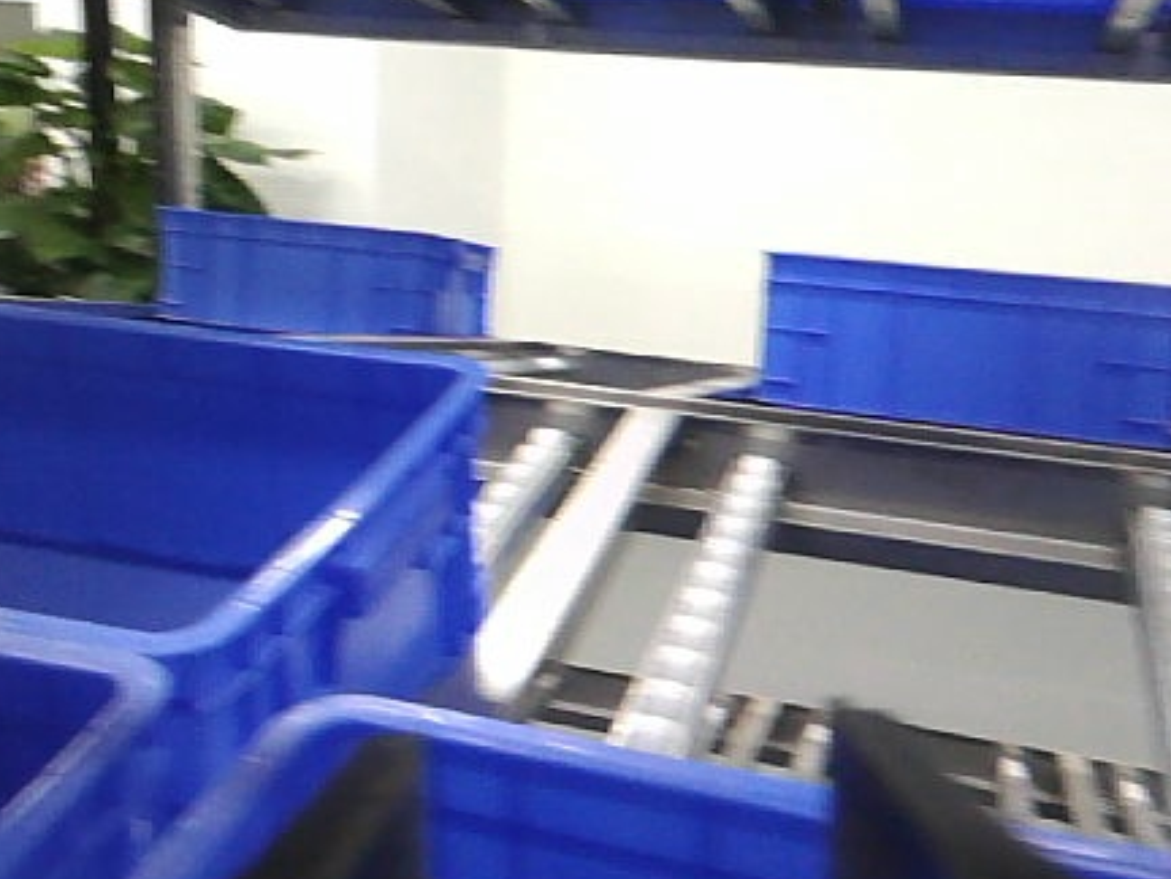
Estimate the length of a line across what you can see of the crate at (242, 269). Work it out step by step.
Physical size ~ 46.4 cm
Opposite edges: (164, 263), (485, 295)
Size in pixels = sqrt((485 - 164)**2 + (295 - 263)**2) = 323 px
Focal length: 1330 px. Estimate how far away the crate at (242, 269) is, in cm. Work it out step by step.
Depth = focal length * physical size / size in pixels = 1330 * 46.4 / 323 = 191.1 cm
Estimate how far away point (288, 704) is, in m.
0.56
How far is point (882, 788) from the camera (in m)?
0.11
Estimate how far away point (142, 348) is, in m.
0.81
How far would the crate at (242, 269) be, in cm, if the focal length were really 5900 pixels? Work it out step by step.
Depth = focal length * physical size / size in pixels = 5900 * 46.4 / 323 = 847.6 cm
